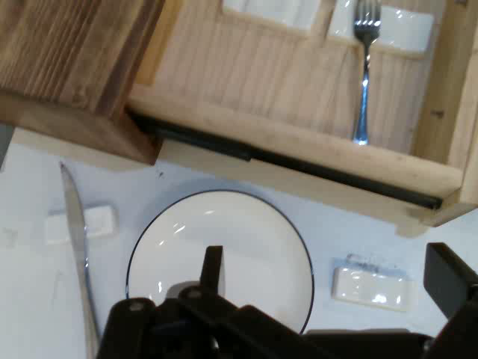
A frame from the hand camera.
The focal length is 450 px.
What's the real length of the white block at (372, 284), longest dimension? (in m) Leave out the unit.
0.073
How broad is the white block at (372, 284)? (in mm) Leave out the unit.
31
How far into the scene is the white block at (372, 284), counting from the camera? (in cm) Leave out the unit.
44.0
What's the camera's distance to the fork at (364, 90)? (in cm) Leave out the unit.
47.4
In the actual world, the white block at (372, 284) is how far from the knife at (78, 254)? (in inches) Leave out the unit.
12.0
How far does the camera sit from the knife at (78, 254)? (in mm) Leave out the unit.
484
